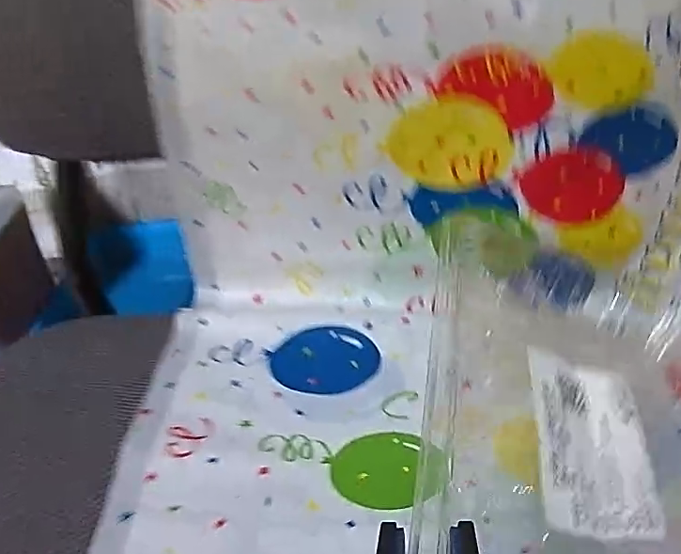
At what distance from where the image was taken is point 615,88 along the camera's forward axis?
0.226 m

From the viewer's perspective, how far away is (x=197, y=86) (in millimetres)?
259

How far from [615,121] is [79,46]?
0.838ft

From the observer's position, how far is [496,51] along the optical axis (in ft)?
0.751

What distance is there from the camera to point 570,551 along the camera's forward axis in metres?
0.157

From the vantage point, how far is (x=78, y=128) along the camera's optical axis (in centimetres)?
27.7

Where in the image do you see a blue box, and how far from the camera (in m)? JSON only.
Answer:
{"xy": [137, 268], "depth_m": 0.898}

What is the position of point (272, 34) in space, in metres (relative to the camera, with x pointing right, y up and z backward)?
(-0.032, 0.109, -0.242)

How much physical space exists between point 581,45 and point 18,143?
28.6 cm

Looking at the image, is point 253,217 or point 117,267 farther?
point 117,267

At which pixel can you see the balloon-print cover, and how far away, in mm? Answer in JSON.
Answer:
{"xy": [322, 361], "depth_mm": 262}

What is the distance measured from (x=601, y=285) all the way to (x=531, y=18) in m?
0.147

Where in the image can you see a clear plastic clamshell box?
[597,454]

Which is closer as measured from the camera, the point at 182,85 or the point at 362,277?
the point at 182,85

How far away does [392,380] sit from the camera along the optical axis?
246 millimetres

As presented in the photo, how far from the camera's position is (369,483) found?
7.96 inches

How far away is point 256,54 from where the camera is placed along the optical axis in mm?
248

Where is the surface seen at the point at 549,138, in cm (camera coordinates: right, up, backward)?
(9.1, 6.5, -24.5)

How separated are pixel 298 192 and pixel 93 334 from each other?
0.431 feet

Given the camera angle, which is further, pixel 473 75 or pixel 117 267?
pixel 117 267
